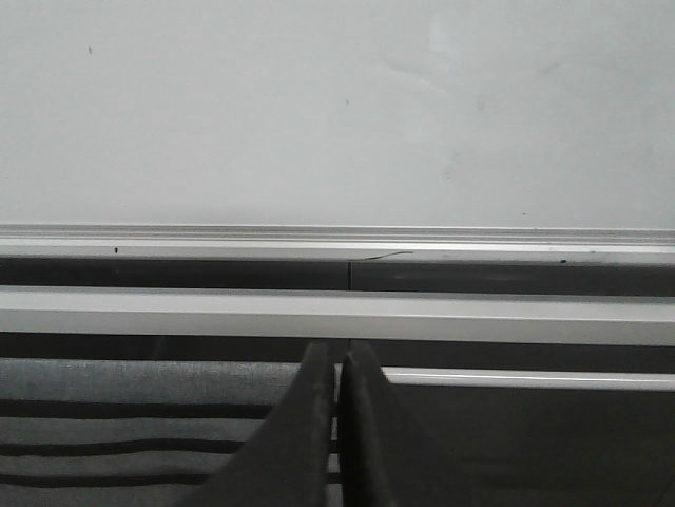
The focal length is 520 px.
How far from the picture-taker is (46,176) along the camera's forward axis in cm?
24.0

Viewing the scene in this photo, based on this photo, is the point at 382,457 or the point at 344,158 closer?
the point at 382,457

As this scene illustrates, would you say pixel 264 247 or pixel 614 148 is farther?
pixel 264 247

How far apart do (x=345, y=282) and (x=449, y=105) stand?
11.1 cm

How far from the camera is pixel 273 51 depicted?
204 mm

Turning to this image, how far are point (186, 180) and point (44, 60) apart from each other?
2.81 inches

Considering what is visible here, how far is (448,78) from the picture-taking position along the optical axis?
207 millimetres

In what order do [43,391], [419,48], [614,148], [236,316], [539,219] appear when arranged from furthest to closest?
[43,391] > [236,316] > [539,219] > [614,148] > [419,48]

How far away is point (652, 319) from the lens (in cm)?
27.5

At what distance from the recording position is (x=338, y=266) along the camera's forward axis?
267mm

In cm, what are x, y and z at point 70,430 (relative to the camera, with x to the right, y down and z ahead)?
(-17.8, 13.1, 35.0)

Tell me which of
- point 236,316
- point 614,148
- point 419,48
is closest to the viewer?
point 419,48

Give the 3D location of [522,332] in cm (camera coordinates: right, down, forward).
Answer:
(10.1, 5.4, 28.6)

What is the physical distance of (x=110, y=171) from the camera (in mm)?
238

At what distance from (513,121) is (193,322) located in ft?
0.633

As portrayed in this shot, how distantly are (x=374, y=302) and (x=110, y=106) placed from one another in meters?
0.161

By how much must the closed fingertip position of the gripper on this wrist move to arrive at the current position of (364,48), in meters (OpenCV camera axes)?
(0.011, -0.104, 0.086)

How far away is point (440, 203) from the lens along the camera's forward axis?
0.795 feet

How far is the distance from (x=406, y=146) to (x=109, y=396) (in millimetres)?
247

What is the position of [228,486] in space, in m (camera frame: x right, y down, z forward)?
(-0.013, 0.031, 0.063)

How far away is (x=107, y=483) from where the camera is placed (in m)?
0.387

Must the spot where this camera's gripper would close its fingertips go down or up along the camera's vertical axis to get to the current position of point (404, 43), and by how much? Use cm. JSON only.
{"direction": "up", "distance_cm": 10.5}

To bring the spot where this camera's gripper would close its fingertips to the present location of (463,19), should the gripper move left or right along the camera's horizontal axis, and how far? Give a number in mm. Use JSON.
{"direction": "right", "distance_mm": 47}

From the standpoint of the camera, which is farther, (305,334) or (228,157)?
(305,334)

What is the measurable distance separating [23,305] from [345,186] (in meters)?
0.189

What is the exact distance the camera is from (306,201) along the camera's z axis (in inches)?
9.62

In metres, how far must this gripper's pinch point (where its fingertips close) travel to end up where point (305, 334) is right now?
0.178
